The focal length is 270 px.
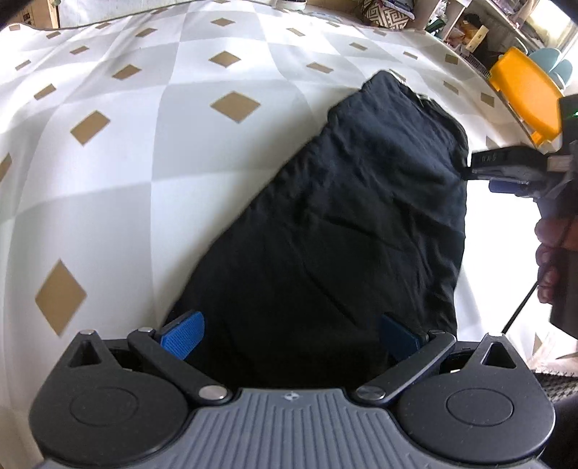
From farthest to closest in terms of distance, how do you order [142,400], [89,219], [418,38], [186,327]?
[418,38], [89,219], [186,327], [142,400]

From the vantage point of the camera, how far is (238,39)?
0.38 meters

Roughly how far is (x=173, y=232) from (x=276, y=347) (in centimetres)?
11.0

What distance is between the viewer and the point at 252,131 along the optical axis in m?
0.24

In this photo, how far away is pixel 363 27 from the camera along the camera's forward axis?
0.64 metres

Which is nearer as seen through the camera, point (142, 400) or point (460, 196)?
point (142, 400)

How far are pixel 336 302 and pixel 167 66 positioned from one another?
0.41 m

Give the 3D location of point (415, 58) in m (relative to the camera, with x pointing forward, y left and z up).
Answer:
(0.540, -0.343, 0.528)

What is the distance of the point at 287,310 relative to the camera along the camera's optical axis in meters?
0.18

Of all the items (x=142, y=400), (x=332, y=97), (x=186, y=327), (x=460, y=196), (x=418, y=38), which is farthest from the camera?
(x=418, y=38)

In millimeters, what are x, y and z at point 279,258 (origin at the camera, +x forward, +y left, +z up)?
(192, 8, -5)

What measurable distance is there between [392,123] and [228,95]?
0.19 meters

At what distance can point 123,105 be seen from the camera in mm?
223

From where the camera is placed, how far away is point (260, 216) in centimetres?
20.0

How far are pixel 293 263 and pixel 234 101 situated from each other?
0.630 ft

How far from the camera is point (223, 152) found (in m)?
0.22

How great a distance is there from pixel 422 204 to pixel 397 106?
151 millimetres

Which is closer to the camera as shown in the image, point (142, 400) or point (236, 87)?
point (142, 400)

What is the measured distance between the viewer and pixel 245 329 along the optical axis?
0.17 meters

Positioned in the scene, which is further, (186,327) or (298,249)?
(298,249)

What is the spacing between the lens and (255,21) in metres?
0.43

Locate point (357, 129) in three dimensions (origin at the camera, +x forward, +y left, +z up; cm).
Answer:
(23.1, -6.3, 11.5)

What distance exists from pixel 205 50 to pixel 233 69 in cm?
9.0
